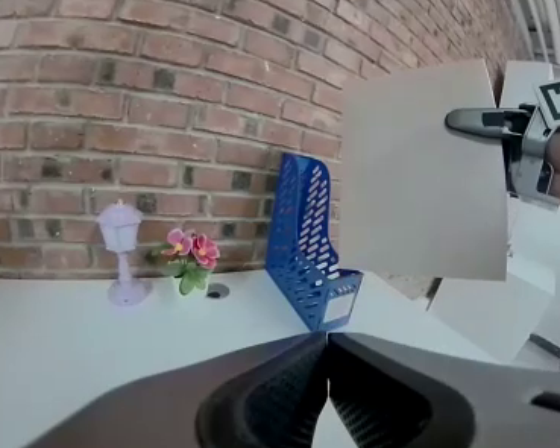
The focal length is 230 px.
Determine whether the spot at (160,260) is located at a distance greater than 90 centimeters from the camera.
no

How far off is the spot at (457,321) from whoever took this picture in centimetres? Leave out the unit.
105.6

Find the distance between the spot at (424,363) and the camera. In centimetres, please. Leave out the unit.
6.2

